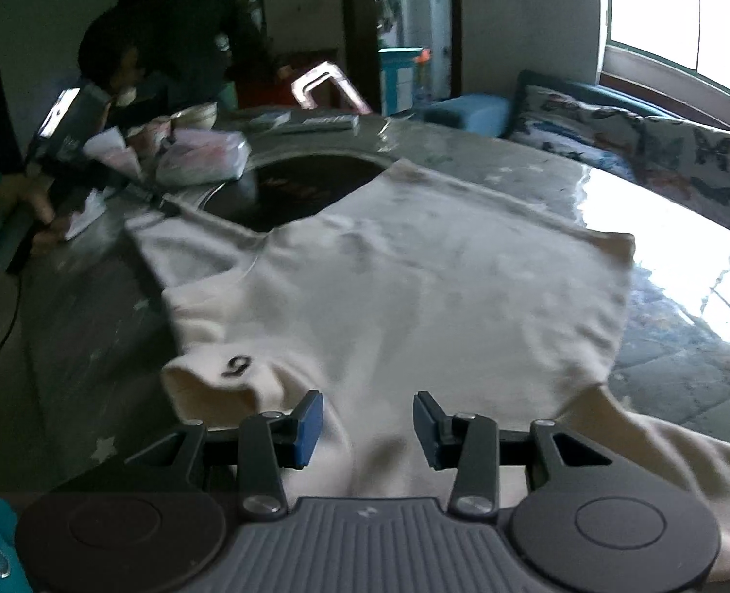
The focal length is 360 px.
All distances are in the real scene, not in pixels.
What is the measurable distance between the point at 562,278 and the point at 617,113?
62.88 inches

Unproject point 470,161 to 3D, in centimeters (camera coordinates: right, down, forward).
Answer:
(14.3, -18.6, 45.6)

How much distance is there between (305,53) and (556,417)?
8.742 ft

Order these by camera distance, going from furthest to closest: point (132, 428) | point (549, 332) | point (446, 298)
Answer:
point (446, 298), point (549, 332), point (132, 428)

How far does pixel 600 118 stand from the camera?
48.79 inches

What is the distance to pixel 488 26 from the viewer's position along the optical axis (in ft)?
4.742

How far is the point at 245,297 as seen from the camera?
0.252m

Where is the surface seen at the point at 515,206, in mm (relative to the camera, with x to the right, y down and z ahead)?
(158, -97, 350)

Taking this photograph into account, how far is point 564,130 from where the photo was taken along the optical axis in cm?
133.2

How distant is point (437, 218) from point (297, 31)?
251.8cm

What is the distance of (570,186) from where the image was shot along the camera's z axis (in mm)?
399

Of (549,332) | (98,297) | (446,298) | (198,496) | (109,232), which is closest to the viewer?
(198,496)

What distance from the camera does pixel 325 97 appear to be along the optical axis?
7.444 ft

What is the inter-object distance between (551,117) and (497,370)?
1664 millimetres

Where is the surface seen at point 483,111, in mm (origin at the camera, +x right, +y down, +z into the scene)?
(472, -749, 1260)

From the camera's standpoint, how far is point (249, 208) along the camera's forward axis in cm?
38.6

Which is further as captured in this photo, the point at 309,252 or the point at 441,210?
the point at 441,210

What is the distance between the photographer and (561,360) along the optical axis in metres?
0.195

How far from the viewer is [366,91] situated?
226.2 cm

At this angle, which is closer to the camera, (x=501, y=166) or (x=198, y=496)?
(x=198, y=496)

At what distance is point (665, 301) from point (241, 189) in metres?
0.481

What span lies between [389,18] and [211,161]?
11.634ft

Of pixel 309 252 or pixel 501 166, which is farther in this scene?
pixel 501 166
